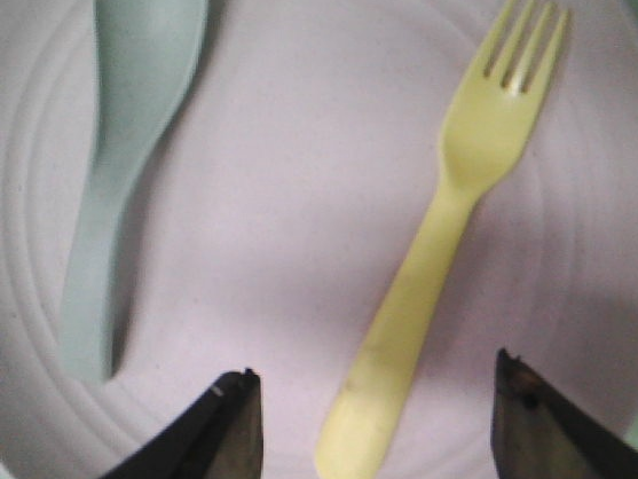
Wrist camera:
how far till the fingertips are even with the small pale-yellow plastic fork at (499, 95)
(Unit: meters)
Depth-wise, along the approach, the small pale-yellow plastic fork at (499, 95) lies in front of the fingers by 0.080 m.
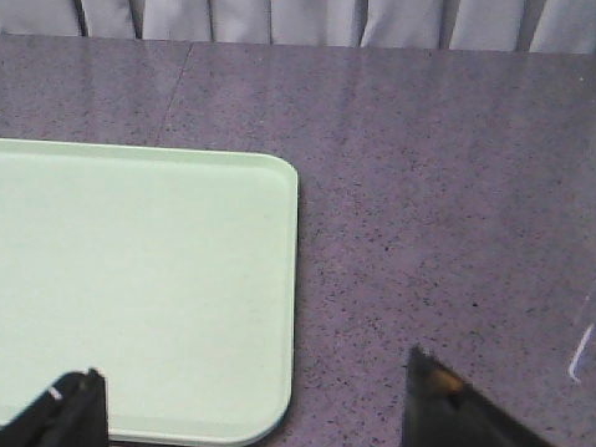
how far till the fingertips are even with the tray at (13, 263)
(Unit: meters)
Depth-wise, along the approach, the tray at (13, 263) lies in front of the fingers by 0.274 m.
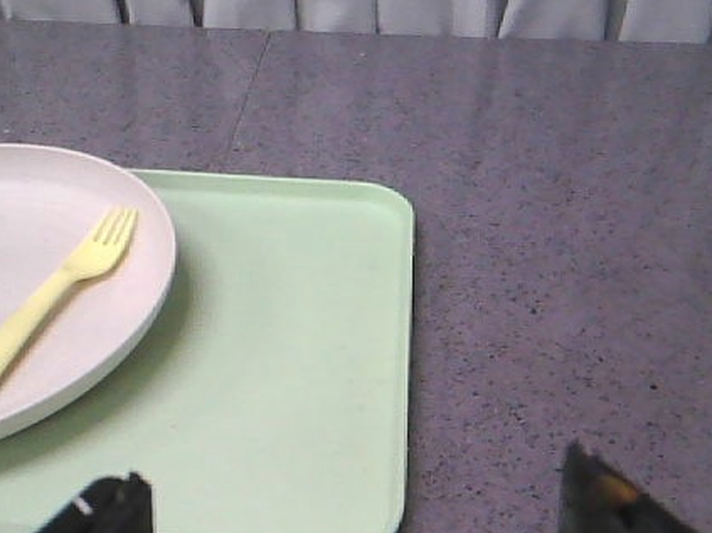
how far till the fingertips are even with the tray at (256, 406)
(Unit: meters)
Depth-wise, along the approach, the tray at (256, 406) lies in front of the fingers by 0.232 m.
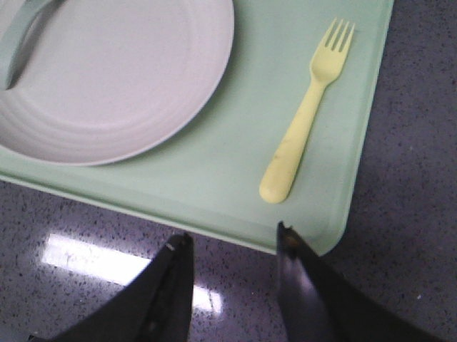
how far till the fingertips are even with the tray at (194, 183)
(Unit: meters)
Depth-wise, along the approach, the tray at (194, 183) lies in front of the fingers by 0.154 m.
